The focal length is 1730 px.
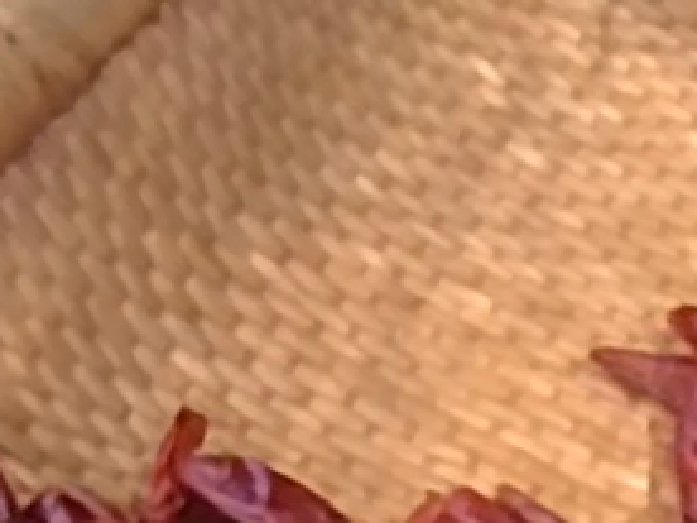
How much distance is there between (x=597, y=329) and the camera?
569 millimetres

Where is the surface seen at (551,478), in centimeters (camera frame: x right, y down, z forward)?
(6.1, 6.6, 53.4)

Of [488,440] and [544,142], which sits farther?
[544,142]

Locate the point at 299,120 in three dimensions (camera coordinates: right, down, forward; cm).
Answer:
(-1.7, -4.7, 57.9)

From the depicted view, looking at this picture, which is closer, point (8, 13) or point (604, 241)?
point (8, 13)

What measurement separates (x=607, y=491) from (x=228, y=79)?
0.177m

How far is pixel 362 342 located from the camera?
559 mm

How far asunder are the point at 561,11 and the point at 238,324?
178mm

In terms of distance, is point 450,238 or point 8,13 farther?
point 450,238

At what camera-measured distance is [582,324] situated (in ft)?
1.873

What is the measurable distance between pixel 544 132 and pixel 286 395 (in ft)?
0.472

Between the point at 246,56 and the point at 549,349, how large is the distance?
0.447ft

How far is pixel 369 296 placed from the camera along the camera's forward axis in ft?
1.869

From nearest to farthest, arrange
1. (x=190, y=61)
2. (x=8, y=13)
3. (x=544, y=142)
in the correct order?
(x=8, y=13) → (x=190, y=61) → (x=544, y=142)

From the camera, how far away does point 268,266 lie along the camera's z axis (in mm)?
563

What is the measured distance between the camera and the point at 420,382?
0.553 m

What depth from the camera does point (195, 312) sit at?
1.790 ft

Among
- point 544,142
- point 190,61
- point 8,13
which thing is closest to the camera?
point 8,13

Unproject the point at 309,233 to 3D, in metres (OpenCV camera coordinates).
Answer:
(-0.013, -0.009, 0.574)

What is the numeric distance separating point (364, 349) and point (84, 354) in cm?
9.3

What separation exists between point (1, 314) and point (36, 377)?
0.86 inches

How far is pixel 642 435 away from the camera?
546 millimetres

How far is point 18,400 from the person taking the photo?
1.649ft
